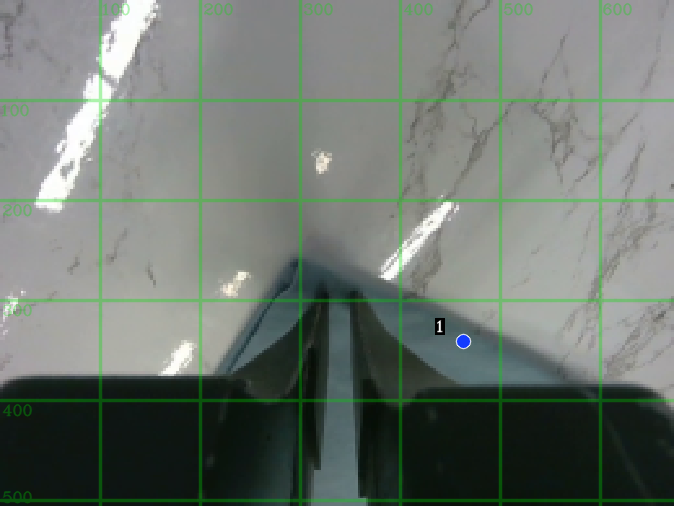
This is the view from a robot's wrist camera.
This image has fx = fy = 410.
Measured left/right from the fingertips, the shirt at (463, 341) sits 5.7 cm right.
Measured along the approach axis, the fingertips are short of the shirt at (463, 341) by 0.8 cm.
